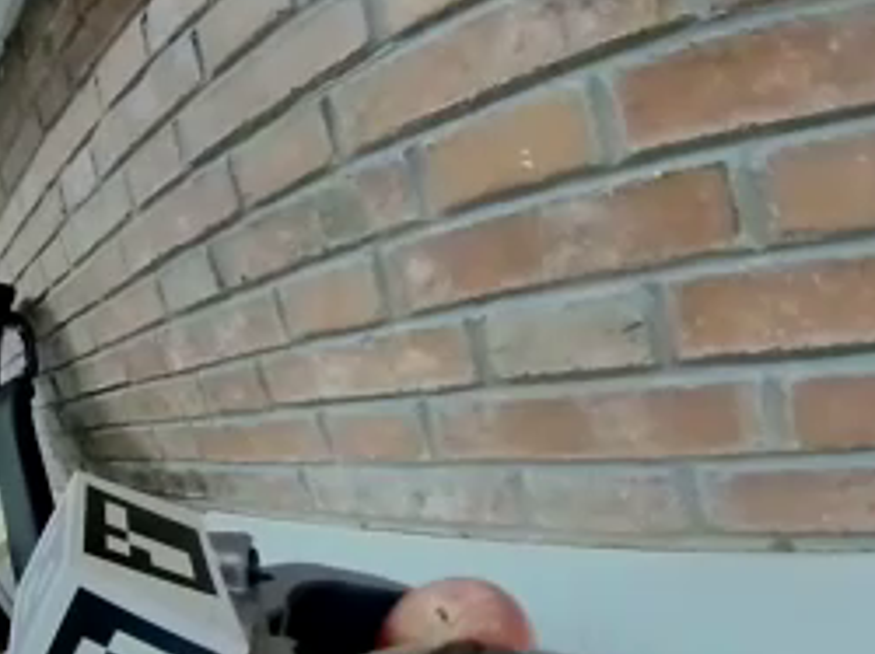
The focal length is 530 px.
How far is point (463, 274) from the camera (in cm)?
33.1
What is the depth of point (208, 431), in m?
0.555
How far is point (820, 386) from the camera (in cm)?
25.9
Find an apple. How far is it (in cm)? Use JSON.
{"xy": [460, 613], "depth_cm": 23.7}
